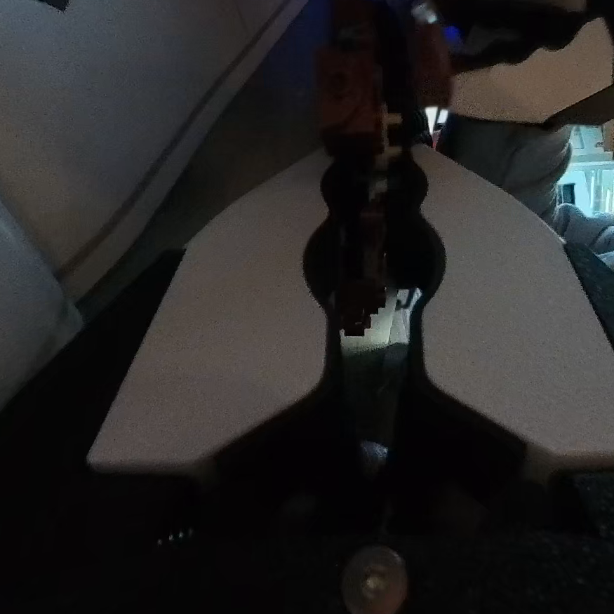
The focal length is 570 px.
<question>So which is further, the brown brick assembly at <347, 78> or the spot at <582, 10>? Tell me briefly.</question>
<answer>the spot at <582, 10></answer>
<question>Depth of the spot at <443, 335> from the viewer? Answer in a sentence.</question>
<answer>The depth is 80mm.</answer>
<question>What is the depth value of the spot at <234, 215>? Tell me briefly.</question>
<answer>Roughly 104mm.</answer>
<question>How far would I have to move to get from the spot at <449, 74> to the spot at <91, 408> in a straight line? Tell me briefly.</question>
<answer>85mm or so.</answer>
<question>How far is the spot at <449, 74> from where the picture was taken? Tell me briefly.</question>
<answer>106mm or so.</answer>
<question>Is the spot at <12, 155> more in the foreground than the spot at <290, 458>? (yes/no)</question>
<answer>no</answer>
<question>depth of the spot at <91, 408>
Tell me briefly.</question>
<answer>77mm from the camera.</answer>
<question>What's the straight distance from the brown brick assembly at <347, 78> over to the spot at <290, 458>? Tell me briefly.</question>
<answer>~69mm</answer>
